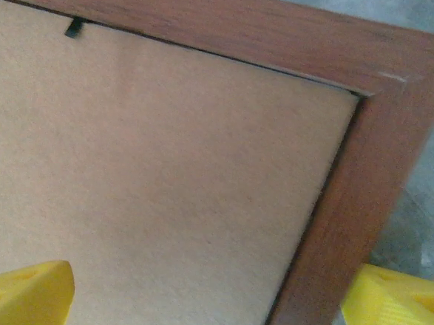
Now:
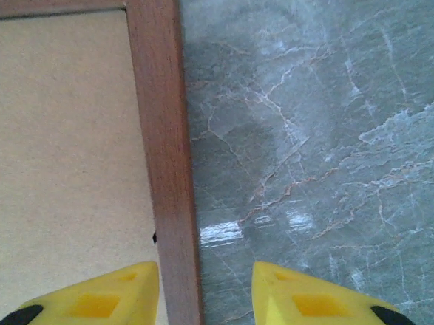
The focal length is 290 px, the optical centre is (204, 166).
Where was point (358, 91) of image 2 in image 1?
out of view
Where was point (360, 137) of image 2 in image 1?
out of view
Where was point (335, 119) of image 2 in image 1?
out of view
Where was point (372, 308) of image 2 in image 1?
on the gripper
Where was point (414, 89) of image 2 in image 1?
out of view
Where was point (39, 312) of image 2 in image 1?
on the gripper
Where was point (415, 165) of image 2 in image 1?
out of view
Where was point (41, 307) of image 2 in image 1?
on the gripper
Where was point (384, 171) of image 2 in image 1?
out of view
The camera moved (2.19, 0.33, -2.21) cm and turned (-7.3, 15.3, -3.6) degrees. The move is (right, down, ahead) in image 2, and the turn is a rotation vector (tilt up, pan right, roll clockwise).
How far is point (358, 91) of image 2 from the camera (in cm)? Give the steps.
In image 1: out of view, so can't triangulate
Depth ≈ 10.9 cm
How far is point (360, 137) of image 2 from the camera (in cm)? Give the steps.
In image 1: out of view, so can't triangulate
Depth ≈ 11.5 cm
